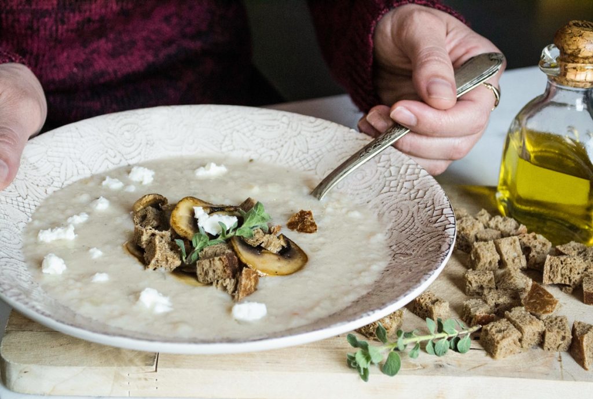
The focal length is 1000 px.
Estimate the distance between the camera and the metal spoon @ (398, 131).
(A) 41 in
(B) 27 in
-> (B)
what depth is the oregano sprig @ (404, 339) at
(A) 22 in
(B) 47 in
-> (A)
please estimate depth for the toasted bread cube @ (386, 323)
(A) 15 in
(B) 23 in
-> (B)
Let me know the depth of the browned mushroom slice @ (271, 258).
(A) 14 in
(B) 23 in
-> (B)
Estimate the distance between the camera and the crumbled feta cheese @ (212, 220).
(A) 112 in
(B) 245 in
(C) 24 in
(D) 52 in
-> (C)
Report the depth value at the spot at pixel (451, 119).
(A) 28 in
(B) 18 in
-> (A)
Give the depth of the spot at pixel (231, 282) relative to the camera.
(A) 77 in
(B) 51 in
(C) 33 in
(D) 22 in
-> (D)
